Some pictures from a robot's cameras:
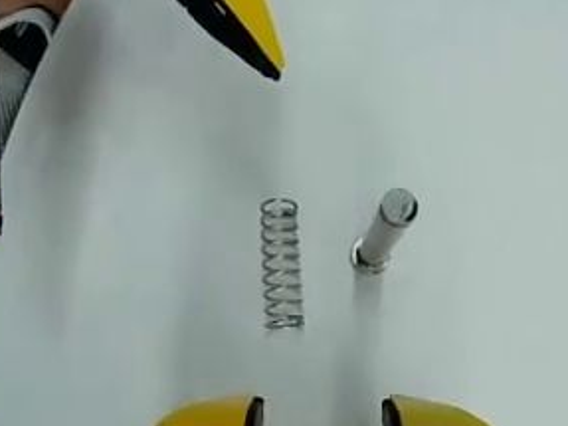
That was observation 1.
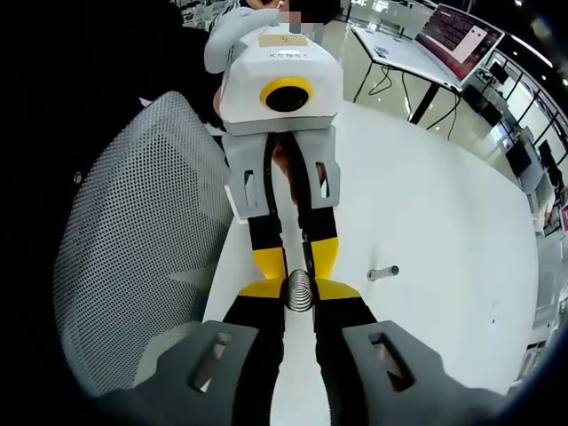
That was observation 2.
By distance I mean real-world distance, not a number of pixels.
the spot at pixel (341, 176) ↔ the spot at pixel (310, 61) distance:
25.6 centimeters.
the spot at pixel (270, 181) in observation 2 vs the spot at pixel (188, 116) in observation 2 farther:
The spot at pixel (188, 116) in observation 2.
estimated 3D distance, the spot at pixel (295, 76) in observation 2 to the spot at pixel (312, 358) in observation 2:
27.3 centimeters.
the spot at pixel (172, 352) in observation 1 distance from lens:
16.6 centimeters.
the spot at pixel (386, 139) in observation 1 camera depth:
20.8 centimeters.
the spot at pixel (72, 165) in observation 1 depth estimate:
20.3 centimeters.
